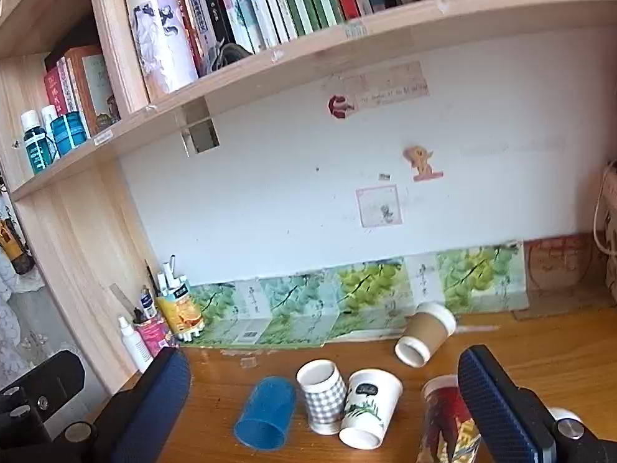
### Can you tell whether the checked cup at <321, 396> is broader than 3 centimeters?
Yes.

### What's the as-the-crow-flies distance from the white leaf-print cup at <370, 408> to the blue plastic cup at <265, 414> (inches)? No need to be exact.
Best guess: 5 inches.

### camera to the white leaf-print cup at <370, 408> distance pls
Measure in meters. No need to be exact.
0.42 meters.

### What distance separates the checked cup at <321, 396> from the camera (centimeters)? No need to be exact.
That's 45 centimeters.

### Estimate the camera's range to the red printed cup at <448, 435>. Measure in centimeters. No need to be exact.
34 centimeters.

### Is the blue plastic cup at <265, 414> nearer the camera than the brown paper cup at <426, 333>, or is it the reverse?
The blue plastic cup, it seems.

